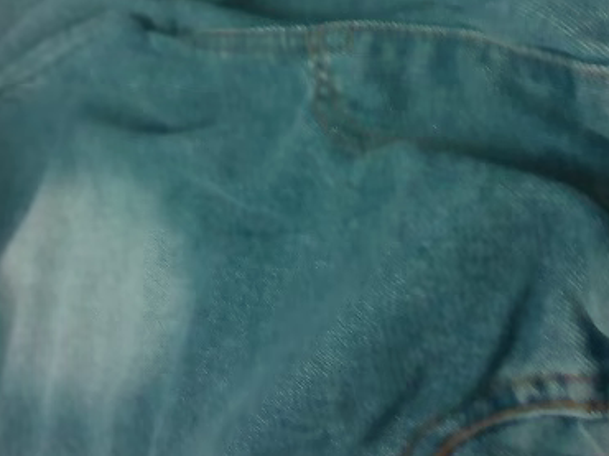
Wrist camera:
(1) Tell me the distance between the camera and the spot at (111, 247).
Solution: 41.6 cm.
(2) Checking: how far is the spot at (547, 176) from my camera right now?
Solution: 25.9 cm.
(3) Please tell me the depth of the spot at (160, 362) as seen from the camera.
Solution: 37.3 cm.
(4) Is the spot at (37, 30) nearer the camera than the spot at (334, 351) is?
Solution: No.
(5) Is the spot at (433, 422) more distant from the camera than 17 cm?
Solution: Yes.
